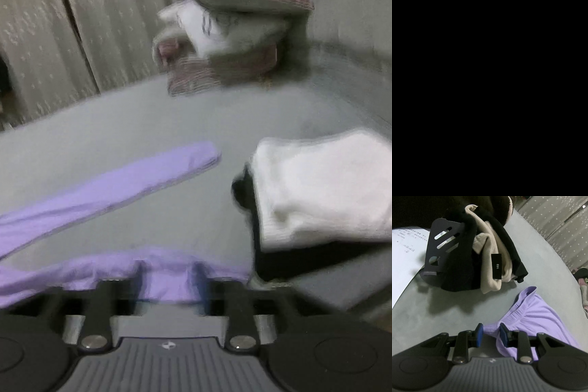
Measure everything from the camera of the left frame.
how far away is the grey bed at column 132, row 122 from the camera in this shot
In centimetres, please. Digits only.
80.5
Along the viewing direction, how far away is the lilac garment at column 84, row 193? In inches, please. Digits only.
19.4
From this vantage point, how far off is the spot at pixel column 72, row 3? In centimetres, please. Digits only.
170.5
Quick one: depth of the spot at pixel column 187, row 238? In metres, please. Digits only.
0.336
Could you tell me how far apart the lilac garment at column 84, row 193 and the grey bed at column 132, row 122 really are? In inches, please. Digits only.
15.6
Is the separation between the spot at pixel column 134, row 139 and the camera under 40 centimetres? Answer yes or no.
No
